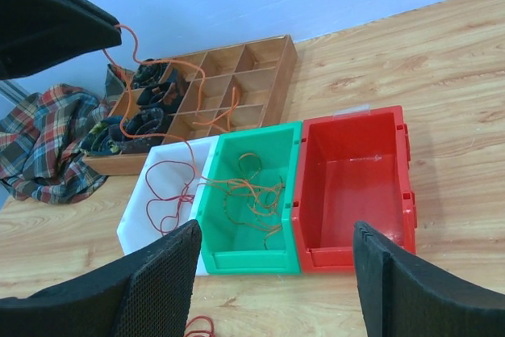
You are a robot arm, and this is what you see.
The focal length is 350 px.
the green plastic bin at pixel (x=235, y=254) observed depth:
403 millimeters
remaining gripper advance to the glossy red bin at pixel (x=352, y=187):
207 millimeters
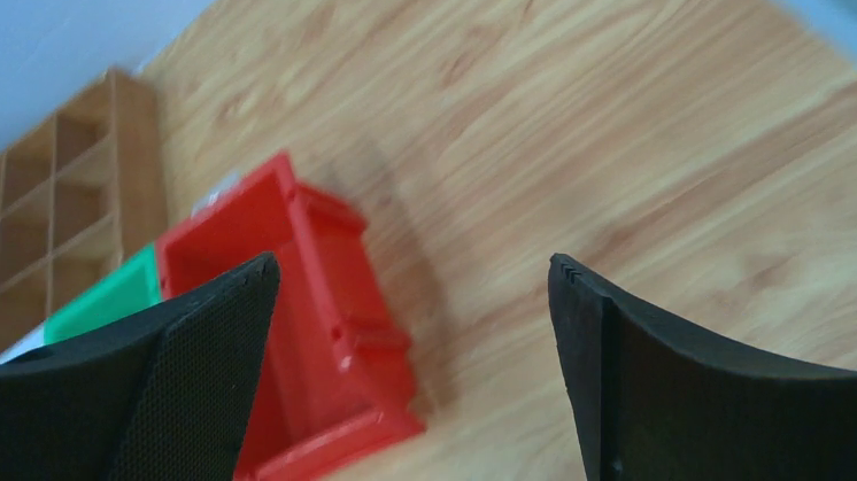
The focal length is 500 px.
the glossy red bin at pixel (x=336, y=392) observed depth:
325 millimeters
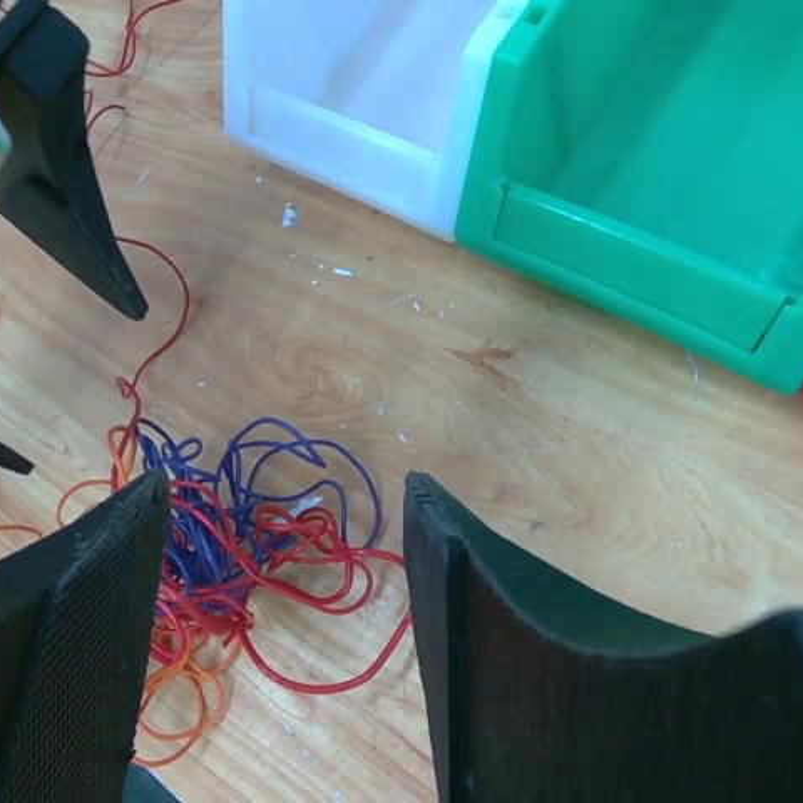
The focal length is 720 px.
the white bin at pixel (x=355, y=74) observed depth:
336 millimeters
